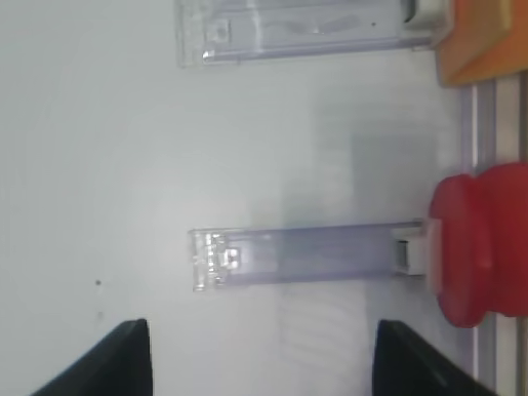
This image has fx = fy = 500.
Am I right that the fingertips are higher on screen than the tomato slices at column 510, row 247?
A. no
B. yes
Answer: A
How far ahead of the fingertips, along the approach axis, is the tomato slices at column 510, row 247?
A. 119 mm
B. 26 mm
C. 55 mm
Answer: A
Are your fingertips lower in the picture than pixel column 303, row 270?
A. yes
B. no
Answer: A
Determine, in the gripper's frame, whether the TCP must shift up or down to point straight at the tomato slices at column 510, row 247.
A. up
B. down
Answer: B
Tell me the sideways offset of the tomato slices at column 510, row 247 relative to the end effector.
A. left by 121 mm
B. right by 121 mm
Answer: B
